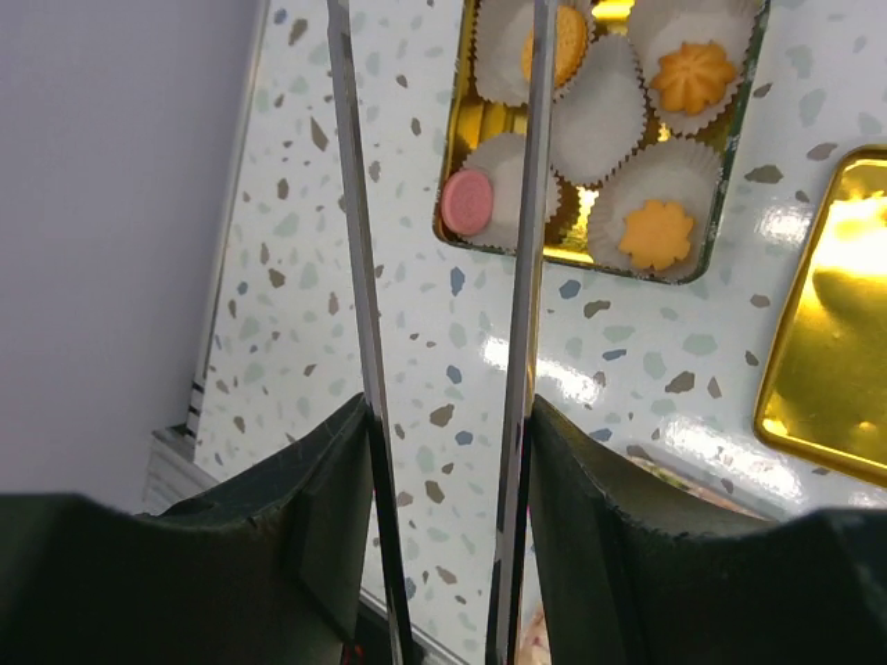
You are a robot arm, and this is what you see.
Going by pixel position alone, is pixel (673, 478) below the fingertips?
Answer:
Yes.
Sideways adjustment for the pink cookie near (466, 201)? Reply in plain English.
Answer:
0.4 in right, more or less.
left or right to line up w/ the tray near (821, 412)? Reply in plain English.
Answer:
Right!
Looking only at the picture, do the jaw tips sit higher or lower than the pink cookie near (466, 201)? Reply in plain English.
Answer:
The jaw tips are lower in the picture.
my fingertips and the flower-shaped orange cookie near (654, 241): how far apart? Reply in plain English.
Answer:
It measures 9.1 in.
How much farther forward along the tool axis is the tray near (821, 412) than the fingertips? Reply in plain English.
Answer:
About 3.5 in.
